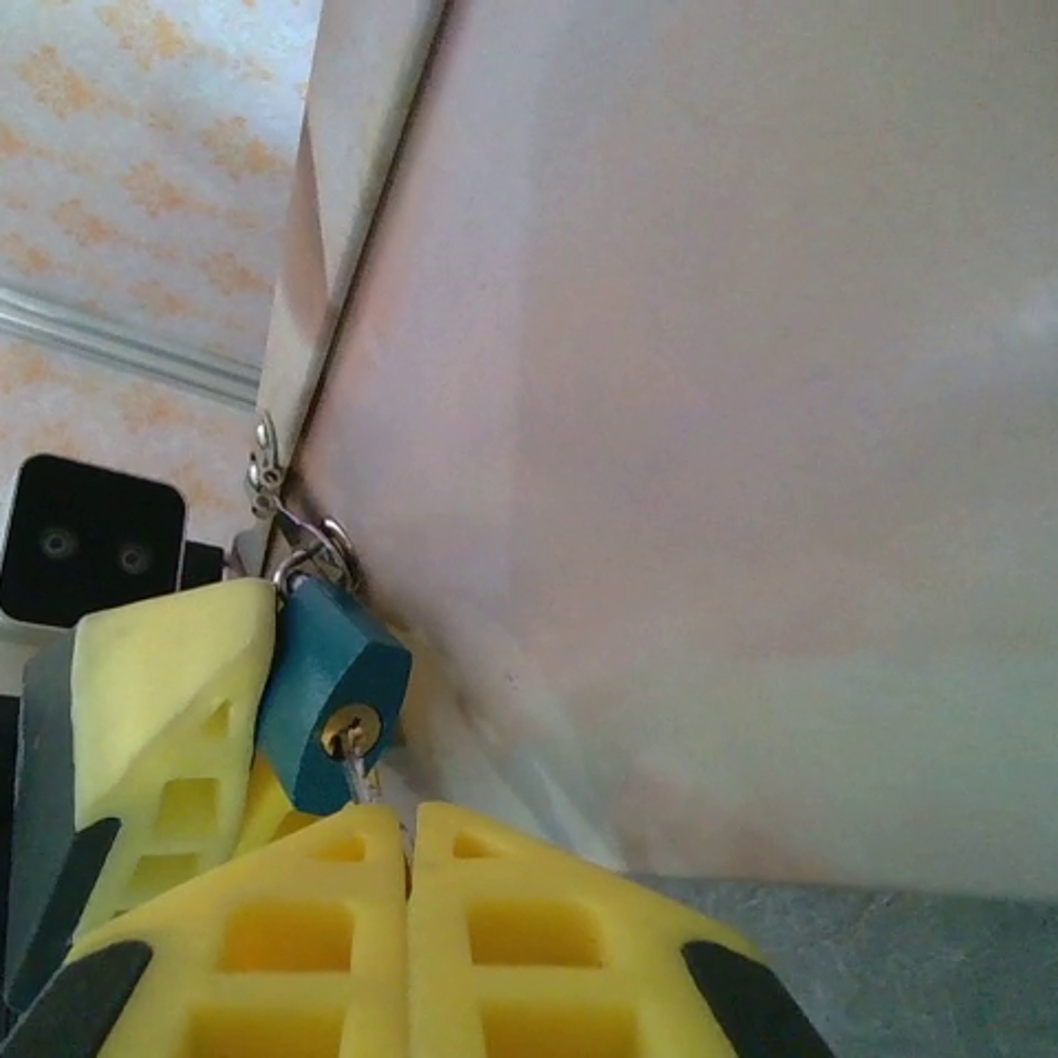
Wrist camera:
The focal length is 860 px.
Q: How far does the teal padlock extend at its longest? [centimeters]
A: 2.9 cm
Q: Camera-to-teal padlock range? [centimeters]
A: 10.9 cm
